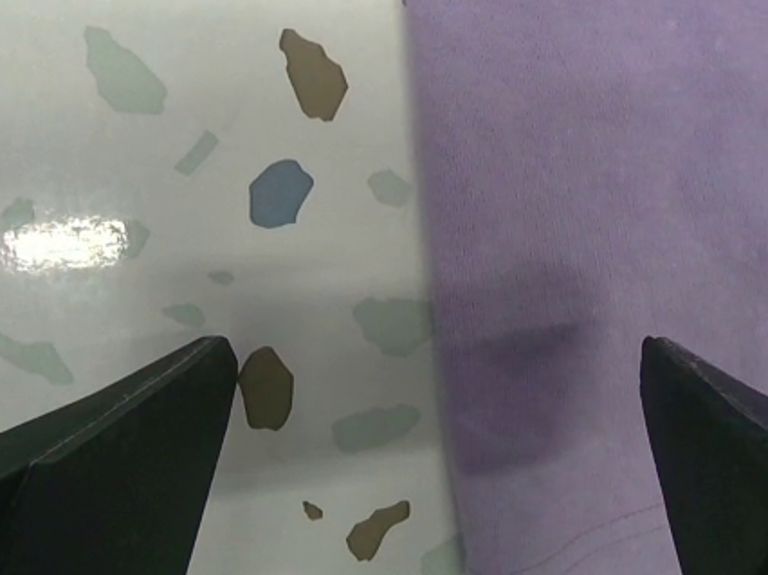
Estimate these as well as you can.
> how far in front of the tool tip is the lavender shirt seen at (x=698, y=69), along the approach
57 mm.
> Check whether the end effector's approach axis comes within 40 mm of the lavender shirt seen at (x=698, y=69).
No.
